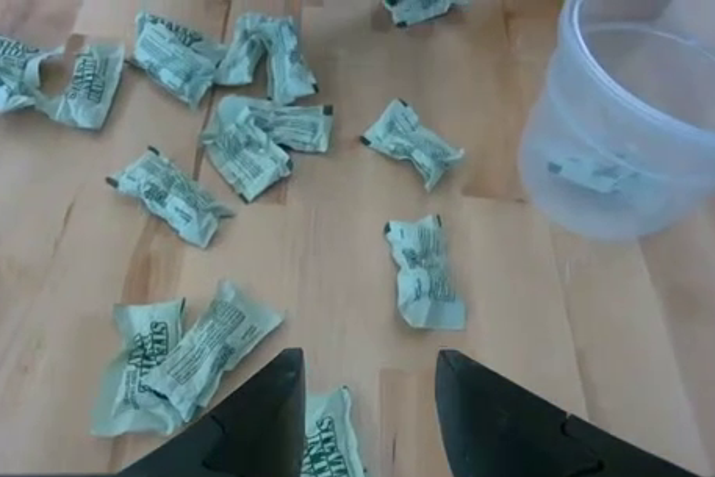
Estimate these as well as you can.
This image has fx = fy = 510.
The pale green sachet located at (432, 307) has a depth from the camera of 21.9 centimetres.
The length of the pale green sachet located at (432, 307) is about 5.0 centimetres.
